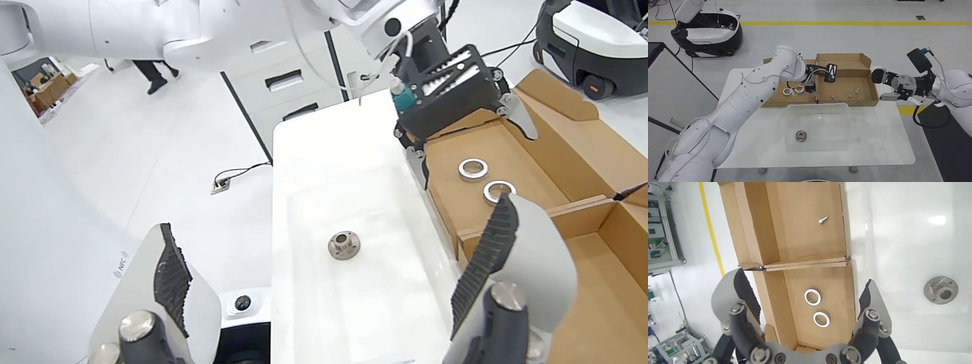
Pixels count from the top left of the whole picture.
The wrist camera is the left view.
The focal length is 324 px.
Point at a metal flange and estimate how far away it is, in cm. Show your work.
Location: (343, 244)
Edges: (329, 253), (358, 238)
Size in the image = √((358 - 329)² + (253 - 238)²) = 33 px
Physical size ≈ 5.5 cm
Depth = focal length · physical size / size in the image = 324 · 5.5 / 33 = 54.0 cm
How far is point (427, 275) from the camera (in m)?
0.479
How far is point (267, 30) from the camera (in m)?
0.368
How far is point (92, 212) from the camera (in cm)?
41.8
